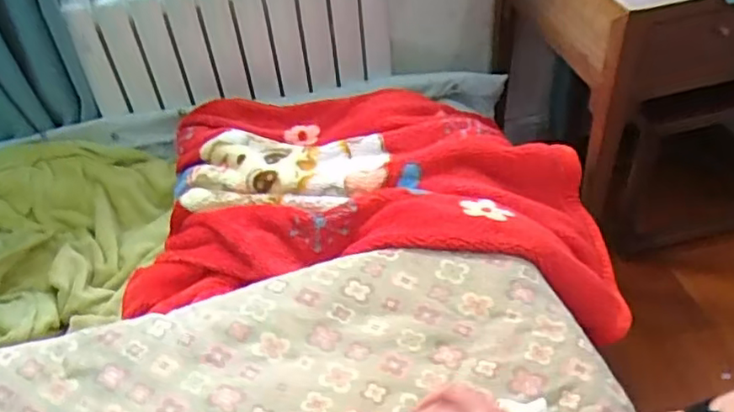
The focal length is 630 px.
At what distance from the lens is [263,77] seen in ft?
4.527

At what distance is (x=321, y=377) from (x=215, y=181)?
0.487 meters

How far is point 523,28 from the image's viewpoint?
1484mm

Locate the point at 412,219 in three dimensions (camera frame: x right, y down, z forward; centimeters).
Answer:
(7.3, 2.2, 100.4)

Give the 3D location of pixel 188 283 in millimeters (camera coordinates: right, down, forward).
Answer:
(-300, 130, 1053)

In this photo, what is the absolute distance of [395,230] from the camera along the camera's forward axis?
999 millimetres

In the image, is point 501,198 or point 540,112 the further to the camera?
point 540,112

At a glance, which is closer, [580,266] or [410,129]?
[580,266]

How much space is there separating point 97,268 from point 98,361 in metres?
0.351

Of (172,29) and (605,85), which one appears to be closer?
(605,85)

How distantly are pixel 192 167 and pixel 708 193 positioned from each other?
1178 mm

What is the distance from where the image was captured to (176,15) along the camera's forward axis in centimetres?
123.1

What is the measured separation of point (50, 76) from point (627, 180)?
4.078 ft

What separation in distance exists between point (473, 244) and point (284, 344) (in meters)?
0.326

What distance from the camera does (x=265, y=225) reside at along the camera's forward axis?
3.512 feet

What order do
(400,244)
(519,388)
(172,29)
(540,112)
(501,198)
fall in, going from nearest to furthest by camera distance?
(519,388)
(400,244)
(501,198)
(172,29)
(540,112)

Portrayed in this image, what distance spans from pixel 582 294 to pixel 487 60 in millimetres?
749

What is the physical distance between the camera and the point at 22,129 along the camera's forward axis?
1307 mm

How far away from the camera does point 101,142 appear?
1305 millimetres

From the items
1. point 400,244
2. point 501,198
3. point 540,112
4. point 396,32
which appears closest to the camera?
point 400,244

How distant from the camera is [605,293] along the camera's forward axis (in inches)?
41.02

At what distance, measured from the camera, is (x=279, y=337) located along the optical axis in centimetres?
88.5

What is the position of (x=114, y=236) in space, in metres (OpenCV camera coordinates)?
(-0.522, 0.064, 1.300)
